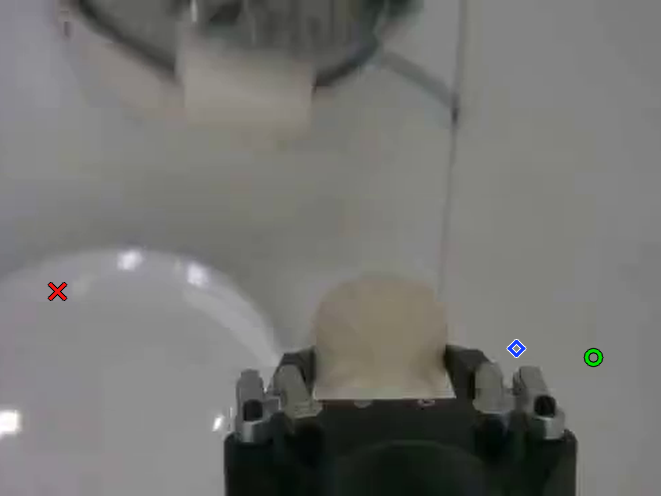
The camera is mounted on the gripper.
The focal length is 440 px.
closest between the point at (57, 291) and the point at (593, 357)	The point at (57, 291).
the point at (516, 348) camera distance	59.7 cm.
